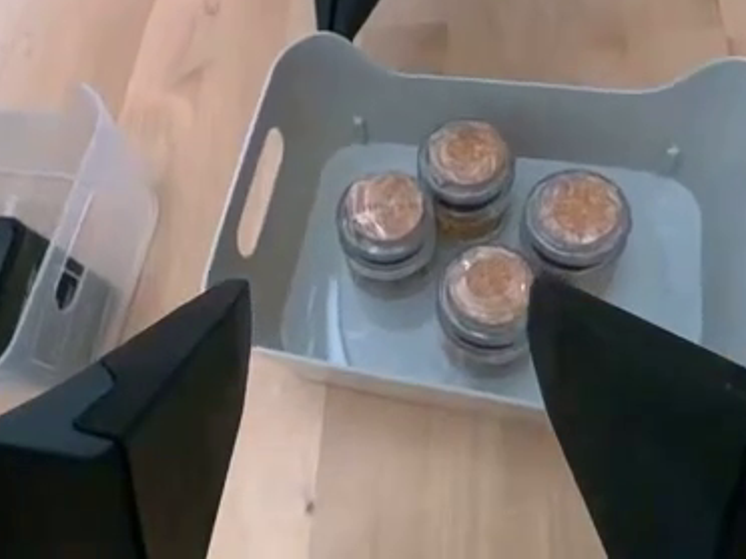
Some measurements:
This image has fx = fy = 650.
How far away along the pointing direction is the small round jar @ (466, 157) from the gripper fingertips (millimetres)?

157 mm.

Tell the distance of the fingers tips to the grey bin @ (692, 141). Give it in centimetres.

22.2 cm.

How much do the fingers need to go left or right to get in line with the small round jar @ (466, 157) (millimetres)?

Right 46 mm.

